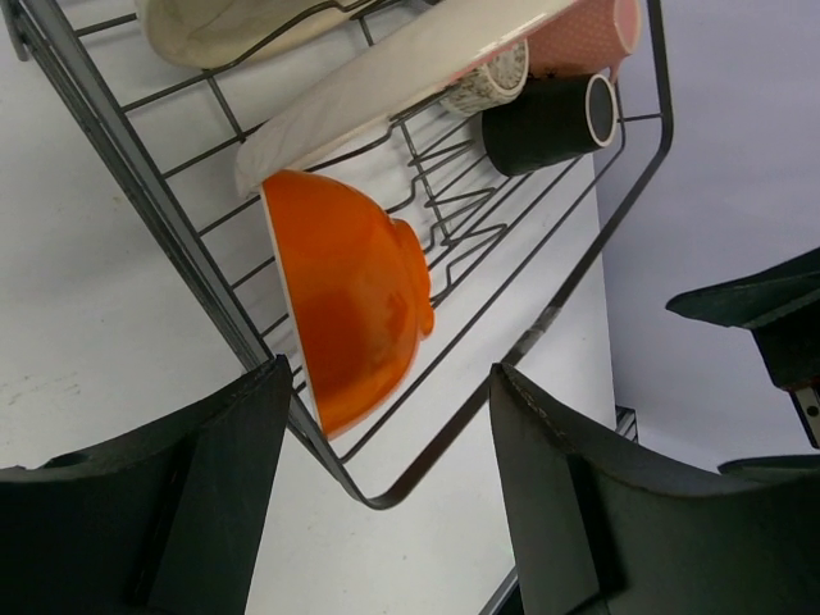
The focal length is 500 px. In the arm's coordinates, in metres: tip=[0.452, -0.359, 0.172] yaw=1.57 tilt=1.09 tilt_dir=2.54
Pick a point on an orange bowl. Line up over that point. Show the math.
Orange bowl: pixel (346, 301)
Going straight down, the gripper lands at: (325, 358)
Error right in the picture ≈ 0.007 m
Error up in the picture ≈ 0.019 m
Picture right, in the arm's axes = (cos(yaw), sin(yaw)) = (cos(1.57), sin(1.57)) = (0.001, 1.000)
Picture up, in the arm's axes = (-sin(yaw), cos(yaw)) = (-1.000, 0.001)
Move = error right × picture right + error up × picture up = 0.007 × (0.001, 1.000) + 0.019 × (-1.000, 0.001) = (-0.019, 0.007) m
New position = tip + move = (0.452, -0.359) + (-0.019, 0.007) = (0.433, -0.352) m
Length of the move = √((-0.019)² + 0.007²) = 0.02025 m
Lined up already (within 0.02 m)? 0.02025 ≥ 0.02, so no
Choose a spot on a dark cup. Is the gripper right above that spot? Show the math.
Dark cup: pixel (551, 121)
Going straight down, the gripper lands at: (325, 358)
Error right in the picture ≈ 0.221 m
Error up in the picture ≈ 0.138 m
Picture right, in the arm's axes = (cos(yaw), sin(yaw)) = (cos(1.57), sin(1.57)) = (0.001, 1.000)
Picture up, in the arm's axes = (-sin(yaw), cos(yaw)) = (-1.000, 0.001)
Move = error right × picture right + error up × picture up = 0.221 × (0.001, 1.000) + 0.138 × (-1.000, 0.001) = (-0.138, 0.221) m
New position = tip + move = (0.452, -0.359) + (-0.138, 0.221) = (0.314, -0.138) m
Length of the move = √((-0.138)² + 0.221²) = 0.261 m
Lined up (within 0.02 m)? 0.261 ≥ 0.02, so no
